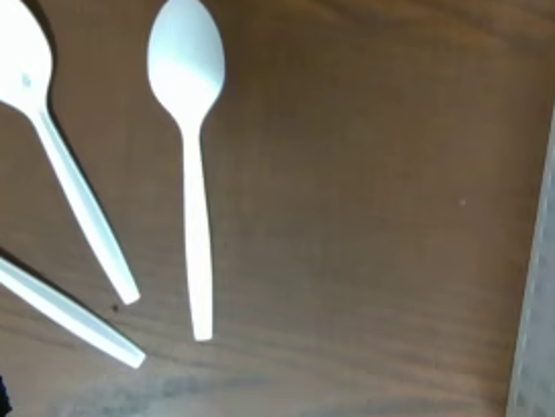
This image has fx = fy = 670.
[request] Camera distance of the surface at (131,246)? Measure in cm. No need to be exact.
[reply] Around 33 centimeters.
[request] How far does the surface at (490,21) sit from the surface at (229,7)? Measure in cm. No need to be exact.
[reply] Around 14 centimeters.
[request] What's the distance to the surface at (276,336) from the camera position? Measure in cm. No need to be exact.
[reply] Around 33 centimeters.
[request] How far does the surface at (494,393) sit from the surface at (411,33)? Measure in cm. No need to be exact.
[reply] Around 19 centimeters.
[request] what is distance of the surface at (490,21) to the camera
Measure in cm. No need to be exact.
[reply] Around 34 centimeters.
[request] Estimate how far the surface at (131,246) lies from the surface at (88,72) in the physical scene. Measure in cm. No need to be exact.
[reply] Around 9 centimeters.
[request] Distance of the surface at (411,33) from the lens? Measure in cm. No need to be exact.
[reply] Around 33 centimeters.
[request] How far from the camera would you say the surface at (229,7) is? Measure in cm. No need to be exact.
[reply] Around 33 centimeters.
